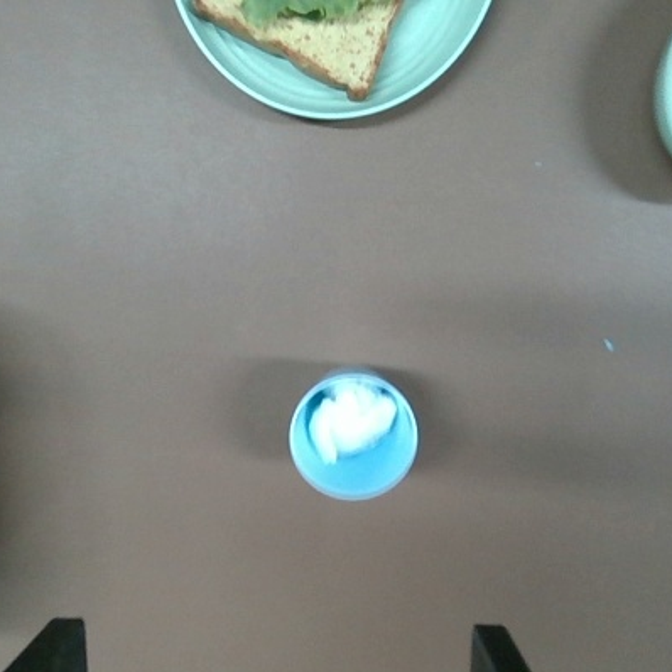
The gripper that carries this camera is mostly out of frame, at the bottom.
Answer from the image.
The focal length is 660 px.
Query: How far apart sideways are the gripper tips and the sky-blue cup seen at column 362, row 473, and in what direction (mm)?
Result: Should be 37mm to the right.
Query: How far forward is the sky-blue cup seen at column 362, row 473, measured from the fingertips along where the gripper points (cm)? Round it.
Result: The sky-blue cup seen at column 362, row 473: 26cm.
